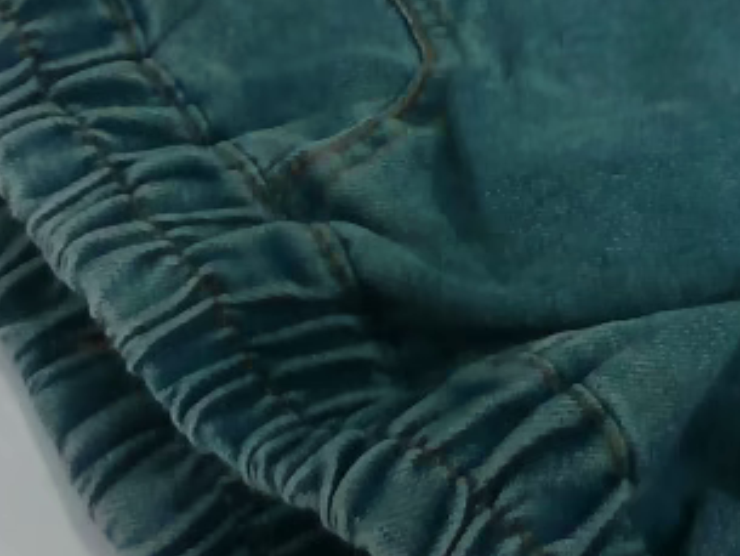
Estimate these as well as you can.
Seen from the camera, the spot at pixel column 600, row 81 lies at a depth of 299mm.
The spot at pixel column 117, row 275 sits 233mm from the camera.
The depth of the spot at pixel column 615, row 273 exceeds that of the spot at pixel column 253, row 494 by 38mm.
The direct distance between the spot at pixel column 15, row 501 and the spot at pixel column 83, row 59 works out to 80mm.
